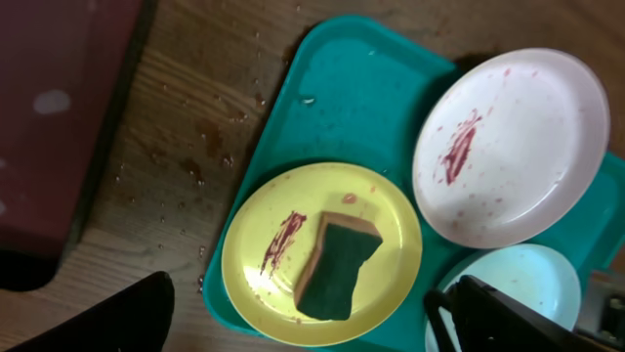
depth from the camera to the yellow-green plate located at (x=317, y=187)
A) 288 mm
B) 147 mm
A

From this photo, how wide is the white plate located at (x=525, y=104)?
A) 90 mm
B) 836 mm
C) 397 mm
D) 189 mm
D

